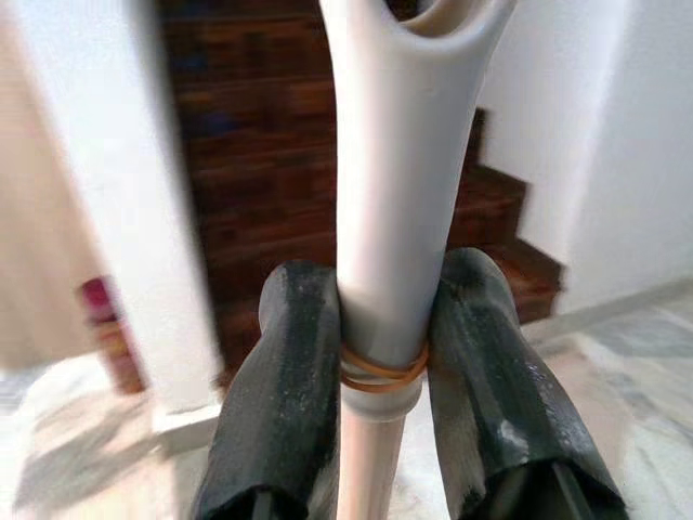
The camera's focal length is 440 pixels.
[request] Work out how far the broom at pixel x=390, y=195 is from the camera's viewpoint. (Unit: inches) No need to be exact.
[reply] Close to 3 in.
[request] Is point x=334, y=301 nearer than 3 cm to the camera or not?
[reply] Nope.
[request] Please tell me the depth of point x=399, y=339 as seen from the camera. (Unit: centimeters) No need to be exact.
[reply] 9 cm or so.
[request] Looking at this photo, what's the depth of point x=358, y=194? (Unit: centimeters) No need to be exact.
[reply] 7 cm.
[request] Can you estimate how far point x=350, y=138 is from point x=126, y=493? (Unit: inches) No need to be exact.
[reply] About 42 in.
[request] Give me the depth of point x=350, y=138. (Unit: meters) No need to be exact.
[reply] It's about 0.07 m away.
